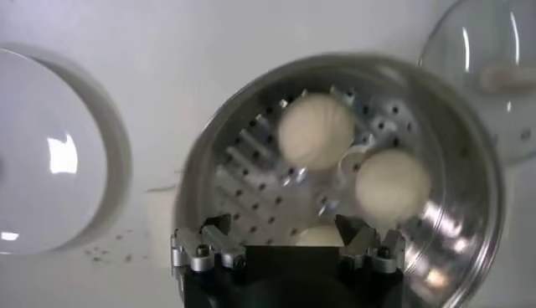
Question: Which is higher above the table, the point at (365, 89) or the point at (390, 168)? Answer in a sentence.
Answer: The point at (390, 168) is higher.

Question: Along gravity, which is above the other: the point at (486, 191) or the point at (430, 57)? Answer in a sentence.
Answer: It's the point at (486, 191).

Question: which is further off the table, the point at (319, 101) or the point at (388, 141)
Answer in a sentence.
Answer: The point at (319, 101) is higher.

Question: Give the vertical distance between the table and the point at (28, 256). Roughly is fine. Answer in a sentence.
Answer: Its height is 0 inches.

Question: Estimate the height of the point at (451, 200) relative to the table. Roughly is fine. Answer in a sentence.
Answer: It's 6 inches up.

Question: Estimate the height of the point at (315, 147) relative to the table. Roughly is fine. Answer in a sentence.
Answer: It's 8 inches up.

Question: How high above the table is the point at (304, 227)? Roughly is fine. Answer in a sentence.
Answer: It's 6 inches up.

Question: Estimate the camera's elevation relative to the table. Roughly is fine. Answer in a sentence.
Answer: It's 18 inches up.

